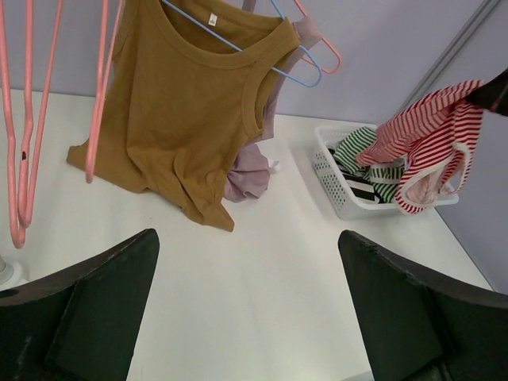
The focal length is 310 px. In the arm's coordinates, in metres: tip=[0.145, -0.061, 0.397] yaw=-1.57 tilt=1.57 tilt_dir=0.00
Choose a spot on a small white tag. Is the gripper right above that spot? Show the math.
Small white tag: at (212, 21)
Where the gripper would land: (169, 377)
Offset right in the picture ≈ -0.043 m, ignoring height (the point only appears right of the landing spot because of the viewpoint)
Offset up in the picture ≈ 0.429 m
Picture right, in the arm's axes = (cos(yaw), sin(yaw)) = (cos(-1.57), sin(-1.57)) = (0.001, -1.000)
Picture up, in the arm's axes = (-sin(yaw), cos(yaw)) = (1.000, 0.001)
Move = offset right * picture right + offset up * picture up = -0.043 * (0.001, -1.000) + 0.429 * (1.000, 0.001) = (0.429, 0.043) m
New position = tip + move = (0.145, -0.061) + (0.429, 0.043) = (0.574, -0.018) m
Length of the move = sqrt(0.429^2 + 0.043^2) = 0.431 m
Lined up (within 0.02 m)? 0.431 >= 0.02, so no
